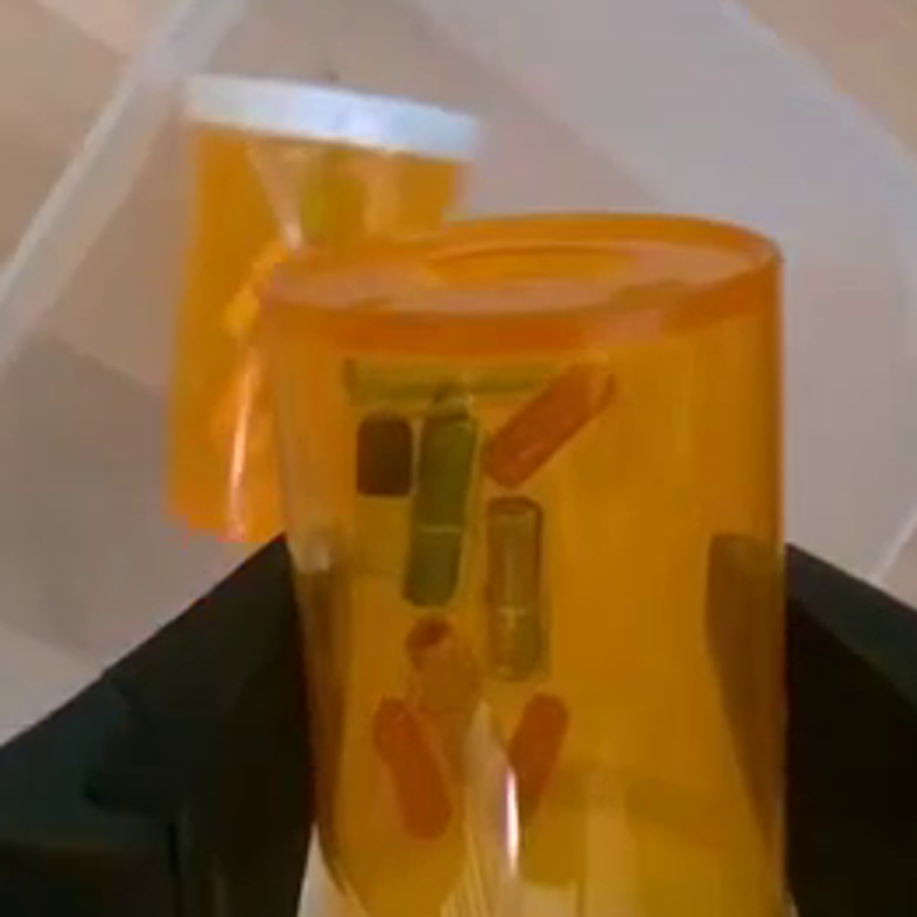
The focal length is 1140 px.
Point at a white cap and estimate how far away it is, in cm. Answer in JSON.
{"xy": [267, 106], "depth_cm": 18.7}
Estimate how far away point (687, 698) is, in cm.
7.7
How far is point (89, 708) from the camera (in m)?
0.070
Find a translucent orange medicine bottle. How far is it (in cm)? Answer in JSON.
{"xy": [523, 358], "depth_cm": 7.3}
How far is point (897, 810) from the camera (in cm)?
7.4
